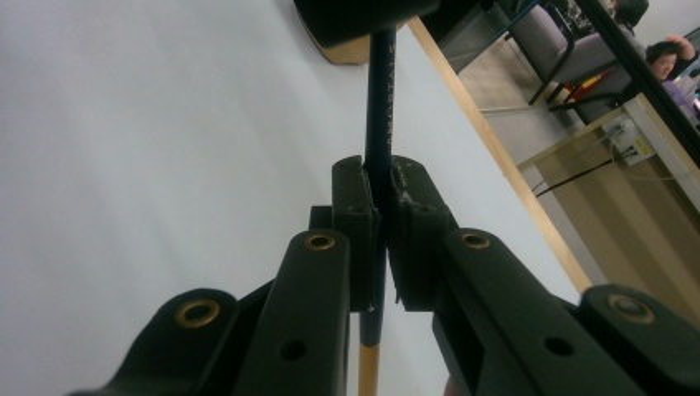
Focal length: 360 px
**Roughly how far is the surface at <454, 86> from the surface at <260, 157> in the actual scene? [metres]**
0.361 m

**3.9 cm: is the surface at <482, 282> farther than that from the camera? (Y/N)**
Y

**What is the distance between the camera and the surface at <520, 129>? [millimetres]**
2653 mm

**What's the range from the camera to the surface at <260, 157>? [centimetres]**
21.3 cm

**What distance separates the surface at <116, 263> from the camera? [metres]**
0.146 m

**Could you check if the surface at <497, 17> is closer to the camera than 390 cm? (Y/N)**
Y

